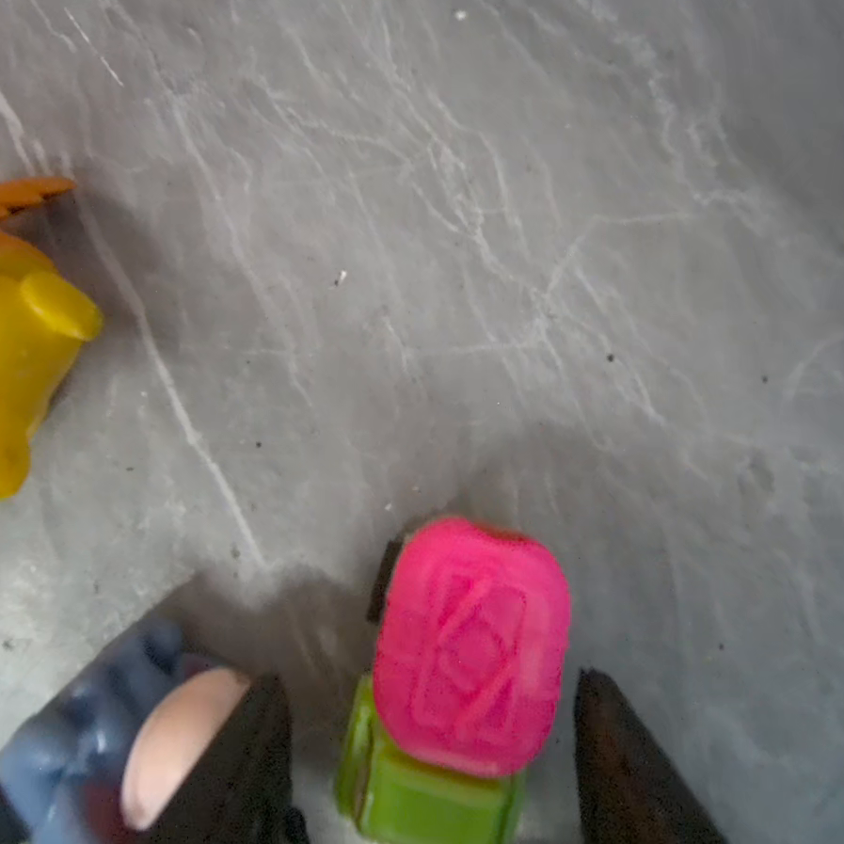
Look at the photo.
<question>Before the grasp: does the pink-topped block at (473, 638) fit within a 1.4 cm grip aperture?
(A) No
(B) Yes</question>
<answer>A</answer>
